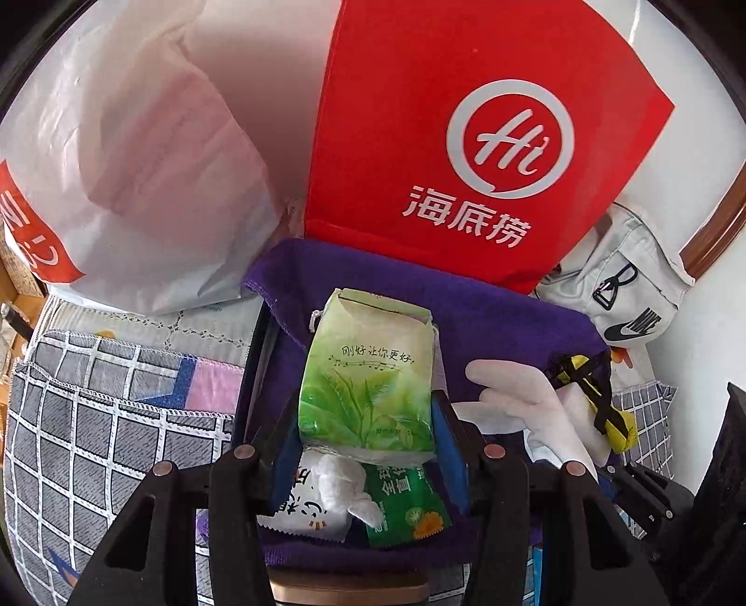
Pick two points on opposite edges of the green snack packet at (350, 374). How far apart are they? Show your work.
Actual span ≈ 5.2 cm
Endpoints: (305, 369), (430, 385)
Apparent span = √((430 - 305)² + (385 - 369)²) = 126 px
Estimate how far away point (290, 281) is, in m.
0.188
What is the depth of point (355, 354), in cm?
11.5
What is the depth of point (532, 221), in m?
0.177
